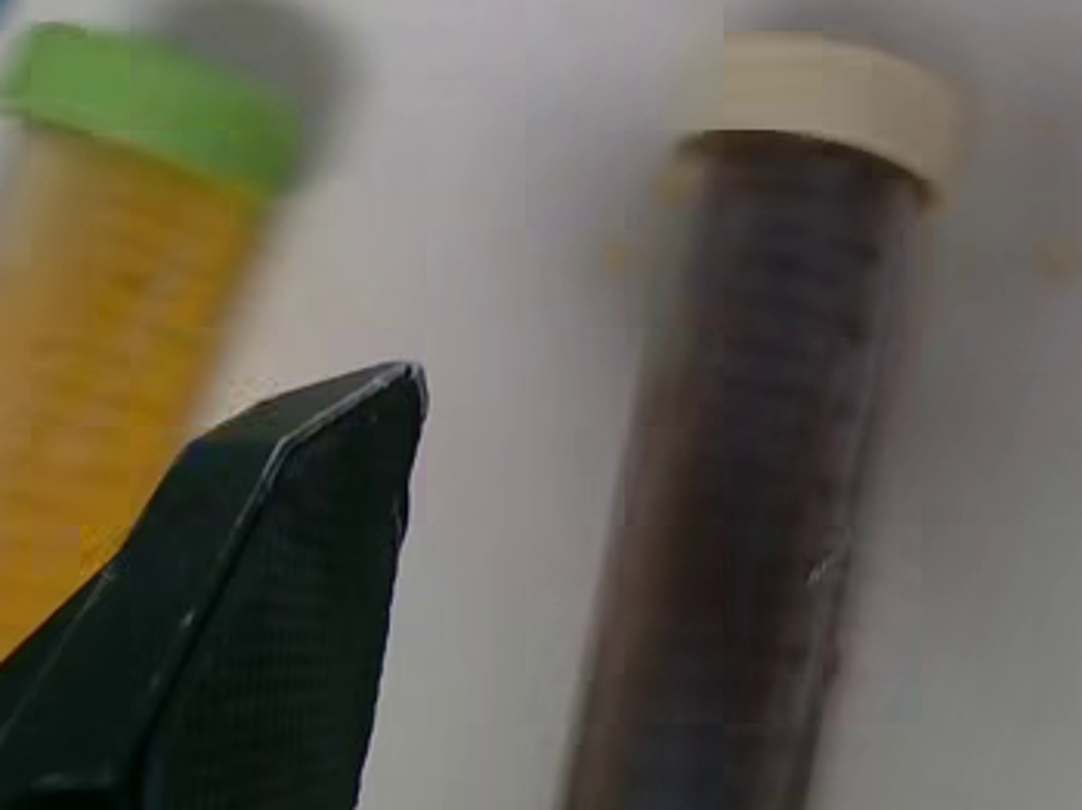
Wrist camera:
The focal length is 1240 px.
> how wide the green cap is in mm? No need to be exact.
13 mm
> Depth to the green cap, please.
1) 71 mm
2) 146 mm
2)
